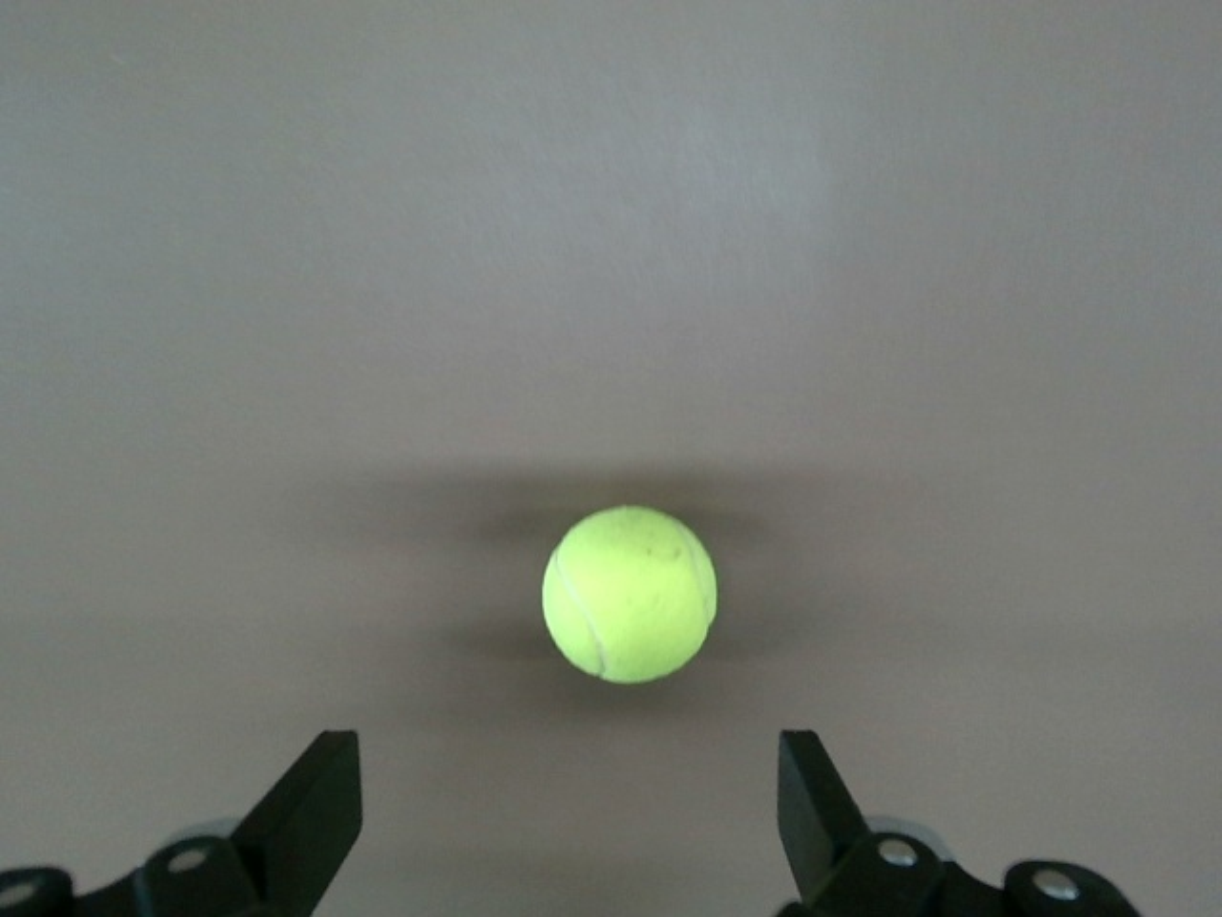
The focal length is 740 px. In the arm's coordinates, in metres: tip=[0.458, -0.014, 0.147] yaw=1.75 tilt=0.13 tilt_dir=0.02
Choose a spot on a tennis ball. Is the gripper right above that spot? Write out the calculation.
Tennis ball: pixel (631, 583)
Where the gripper would land: (594, 574)
Offset right in the picture ≈ 0.014 m
Offset up in the picture ≈ -0.002 m
Picture right, in the arm's axes = (cos(yaw), sin(yaw)) = (cos(1.75), sin(1.75)) = (-0.178, 0.984)
Picture up, in the arm's axes = (-sin(yaw), cos(yaw)) = (-0.984, -0.178)
Move = offset right × picture right + offset up × picture up = 0.014 × (-0.178, 0.984) + (-0.002) × (-0.984, -0.178) = (-0.001, 0.014) m
New position = tip + move = (0.458, -0.014) + (-0.001, 0.014) = (0.457, 0.000) m
Length of the move = √((-0.001)² + 0.014²) = 0.014 m
Lined up (within 0.02 m)? 0.014 < 0.02, so yes
